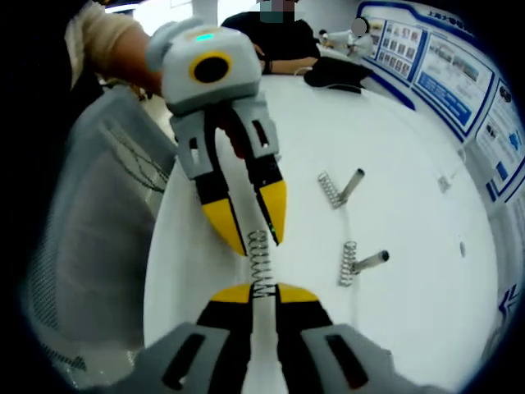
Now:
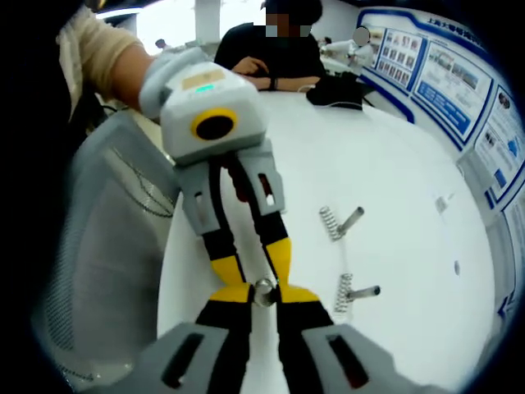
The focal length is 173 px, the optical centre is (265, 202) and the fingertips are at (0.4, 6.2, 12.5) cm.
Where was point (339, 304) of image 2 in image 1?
[342, 276]
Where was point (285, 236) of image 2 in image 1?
[279, 179]
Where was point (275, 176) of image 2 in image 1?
[268, 122]
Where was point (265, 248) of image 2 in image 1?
[258, 192]
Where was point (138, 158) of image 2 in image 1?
[134, 133]
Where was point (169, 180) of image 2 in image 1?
[166, 156]
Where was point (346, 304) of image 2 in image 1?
[350, 277]
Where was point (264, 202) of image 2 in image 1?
[258, 146]
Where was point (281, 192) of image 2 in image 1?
[275, 136]
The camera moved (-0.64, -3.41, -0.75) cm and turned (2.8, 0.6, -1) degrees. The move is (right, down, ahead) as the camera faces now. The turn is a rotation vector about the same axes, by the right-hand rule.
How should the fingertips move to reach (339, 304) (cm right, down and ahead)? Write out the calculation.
Match in image 1: (342, 276)
Lens distortion: too large to triangulate
Estimated depth ≈ 17.6 cm
Right of the camera ≈ 9.3 cm
Down from the camera ≈ 12.7 cm
From the fingertips = (right, down, depth) - fingertips = (9.3, 12.7, 17.6) - (0.4, 6.2, 12.5) = (8.9, 6.5, 5.1) cm
If I closed now, would that point be between the fingertips? no
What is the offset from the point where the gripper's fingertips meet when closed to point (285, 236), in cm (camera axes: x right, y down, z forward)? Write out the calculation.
Match in image 1: (279, 179)
Lens distortion: small
With the camera's turn undone = (279, 179) rotated by (-2.8, -0.6, 1) degrees = (277, 188)
Shift in y = 188 - 236 = -48 px
Pixels from centre = 188 - 202 = -14 px
Depth = (focal length × move down - pixels from centre × move ahead) / shift = (173 × (-3.41) - (-14) × (-0.75)) / (-48) = (-589.93 - 10.5) / (-48) = -600.43 / (-48) = 12.5 cm
Right of the camera = (x - centre x) × depth / focal length = (285 - 265) × 12.5 / 173 = 1.4 cm
Down from the camera = (y - centre y) × depth / focal length = (236 - 202) × 12.5 / 173 = 2.5 cm
From the fingertips = (right, down, depth) - fingertips = (1.4, 2.5, 12.5) - (0.4, 6.2, 12.5) = (1.0, -3.7, 0.0) cm
If I closed now, would that point be between the fingertips? no
